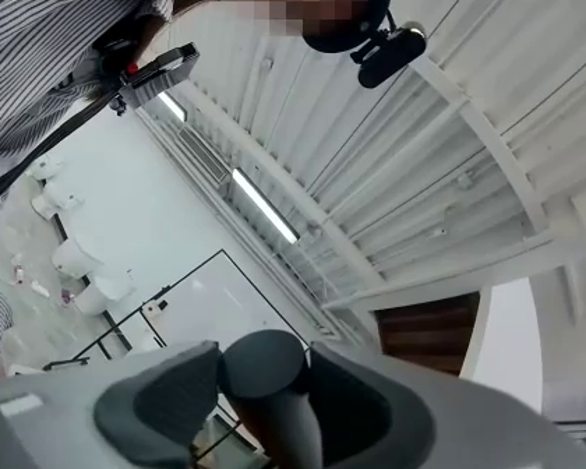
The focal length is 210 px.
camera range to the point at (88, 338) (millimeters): 1693
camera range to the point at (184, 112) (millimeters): 2685
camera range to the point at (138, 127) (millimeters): 3581
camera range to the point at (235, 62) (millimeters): 1962
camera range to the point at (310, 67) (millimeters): 1554
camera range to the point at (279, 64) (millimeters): 1699
